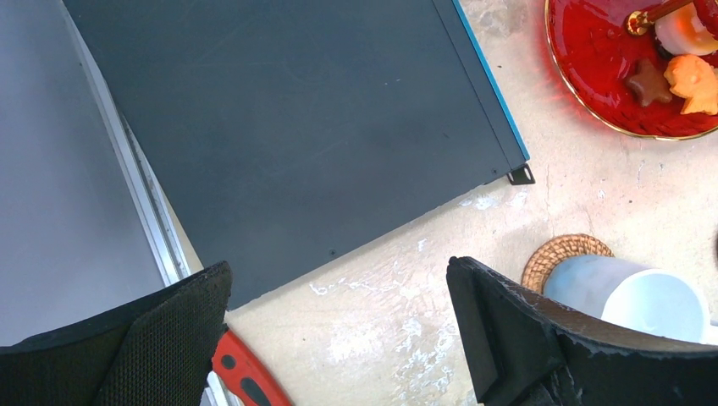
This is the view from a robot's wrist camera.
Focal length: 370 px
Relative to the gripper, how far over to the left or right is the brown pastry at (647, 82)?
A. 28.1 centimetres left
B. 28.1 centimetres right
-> B
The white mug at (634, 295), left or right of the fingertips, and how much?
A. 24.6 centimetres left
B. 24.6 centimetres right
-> B
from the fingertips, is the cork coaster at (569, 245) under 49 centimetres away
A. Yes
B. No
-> A
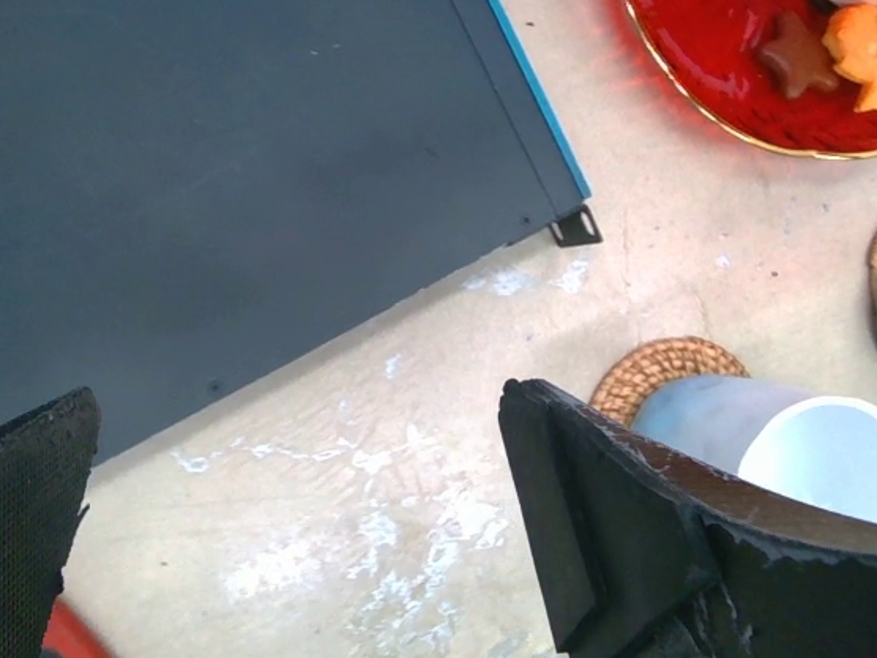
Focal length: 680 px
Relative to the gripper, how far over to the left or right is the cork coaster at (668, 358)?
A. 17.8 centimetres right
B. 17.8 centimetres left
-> A
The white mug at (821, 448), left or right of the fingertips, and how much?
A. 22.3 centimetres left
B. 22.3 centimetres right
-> B
